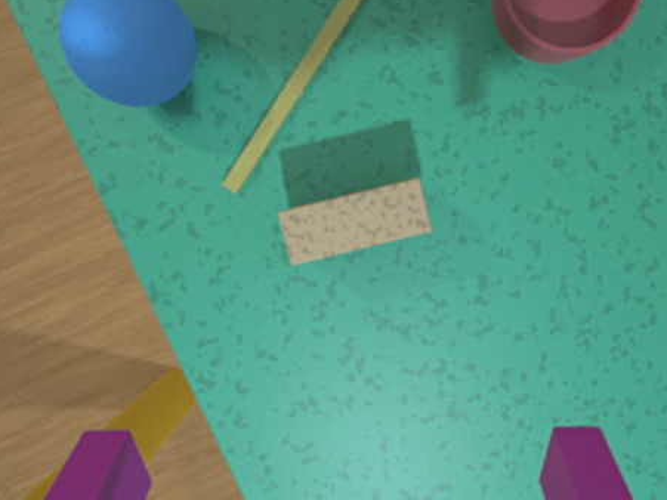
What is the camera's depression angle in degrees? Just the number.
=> 83
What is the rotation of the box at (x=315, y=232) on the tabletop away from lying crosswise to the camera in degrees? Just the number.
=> 14
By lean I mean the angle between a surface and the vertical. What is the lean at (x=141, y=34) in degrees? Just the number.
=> 56
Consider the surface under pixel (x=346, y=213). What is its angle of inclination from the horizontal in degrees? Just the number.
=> 0
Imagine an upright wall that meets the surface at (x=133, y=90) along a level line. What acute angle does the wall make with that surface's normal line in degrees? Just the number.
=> 65
